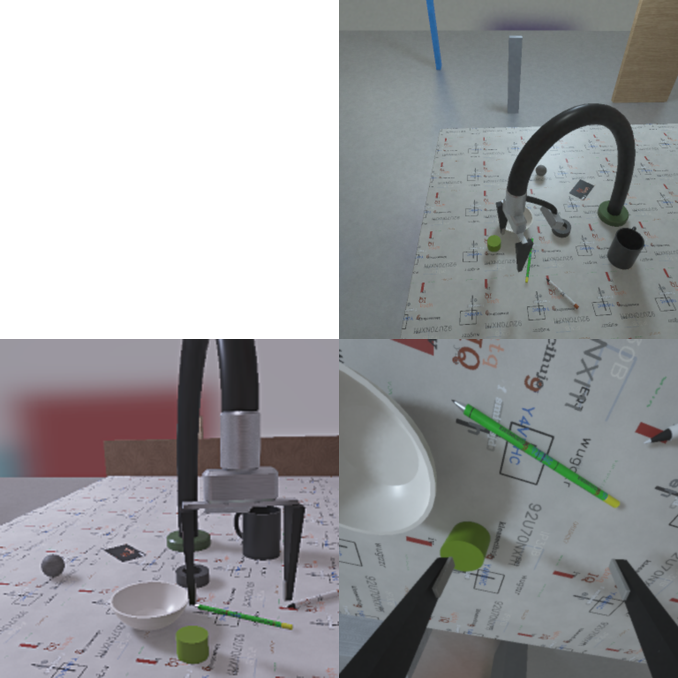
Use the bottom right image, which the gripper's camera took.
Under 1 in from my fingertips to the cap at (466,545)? No.
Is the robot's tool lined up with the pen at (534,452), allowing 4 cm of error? No.
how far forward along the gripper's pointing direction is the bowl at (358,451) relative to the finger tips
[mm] ~47 mm.
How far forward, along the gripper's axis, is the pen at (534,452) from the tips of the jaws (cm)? ~4.3 cm.
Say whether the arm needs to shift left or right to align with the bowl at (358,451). Left.
